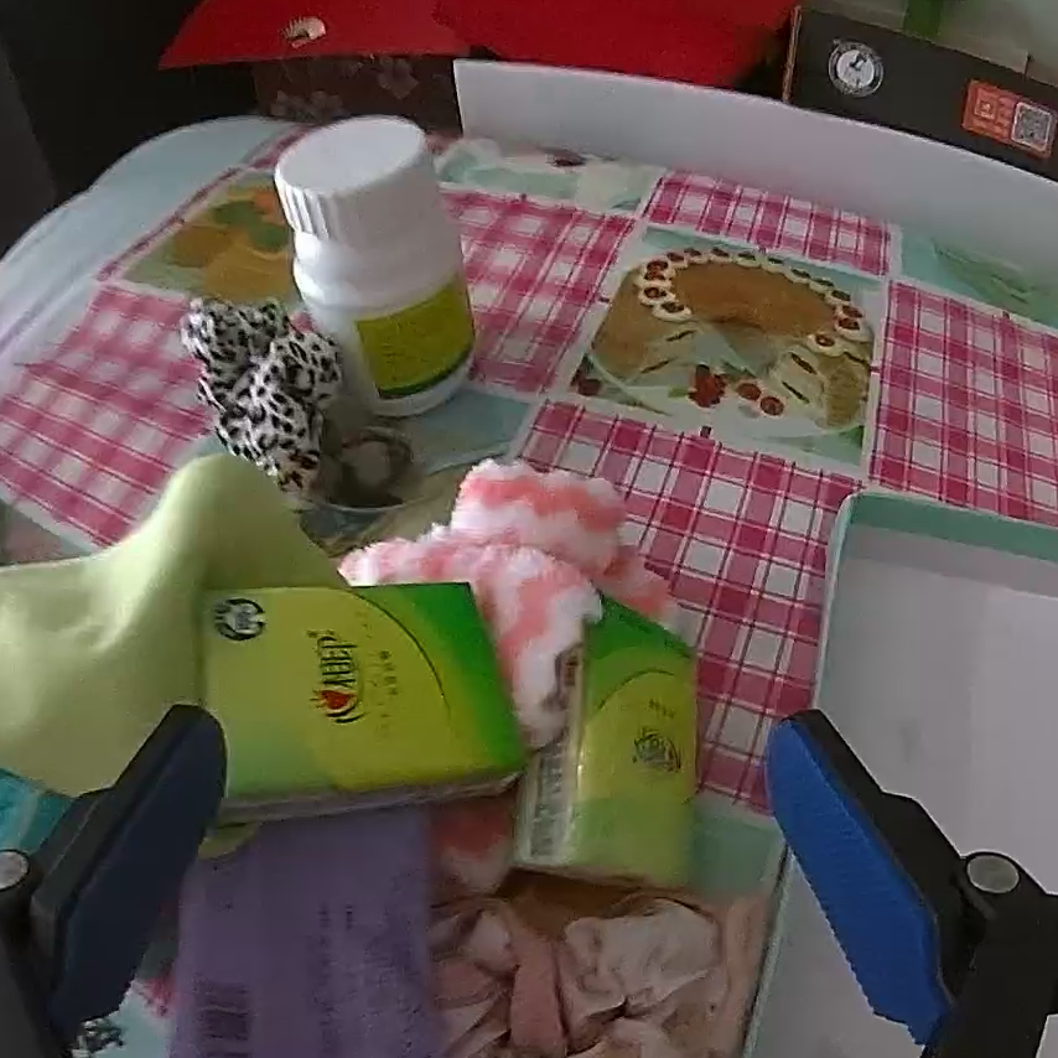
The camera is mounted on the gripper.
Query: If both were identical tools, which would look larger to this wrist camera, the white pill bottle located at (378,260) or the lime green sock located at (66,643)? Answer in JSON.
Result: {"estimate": "the lime green sock"}
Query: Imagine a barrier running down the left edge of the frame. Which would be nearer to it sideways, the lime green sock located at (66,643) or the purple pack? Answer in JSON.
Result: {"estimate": "the lime green sock"}
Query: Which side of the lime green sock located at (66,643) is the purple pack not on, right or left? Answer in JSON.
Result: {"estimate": "left"}
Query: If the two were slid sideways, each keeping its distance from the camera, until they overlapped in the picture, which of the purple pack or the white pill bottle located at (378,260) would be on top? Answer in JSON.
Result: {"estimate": "the purple pack"}
